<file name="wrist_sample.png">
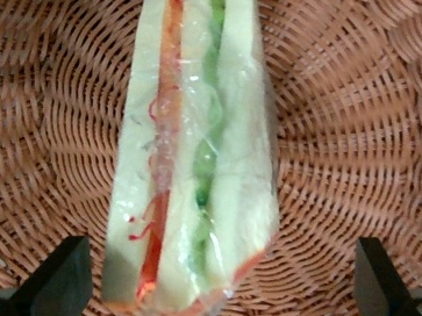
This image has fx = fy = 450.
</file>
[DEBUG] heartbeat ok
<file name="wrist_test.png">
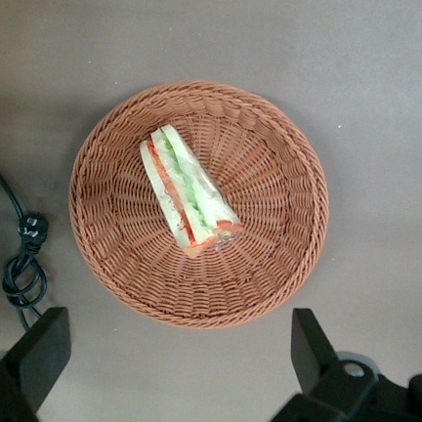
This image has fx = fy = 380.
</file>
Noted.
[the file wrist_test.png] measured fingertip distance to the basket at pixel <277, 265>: 31.5 centimeters
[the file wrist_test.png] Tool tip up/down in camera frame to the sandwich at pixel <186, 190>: up
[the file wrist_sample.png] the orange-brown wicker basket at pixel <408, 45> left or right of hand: right
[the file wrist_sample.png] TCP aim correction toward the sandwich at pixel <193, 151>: 1.1 centimeters left, then 3.5 centimeters up
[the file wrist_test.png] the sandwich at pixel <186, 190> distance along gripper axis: 21.7 centimeters
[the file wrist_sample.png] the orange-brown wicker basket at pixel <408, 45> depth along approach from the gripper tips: 6.2 centimeters
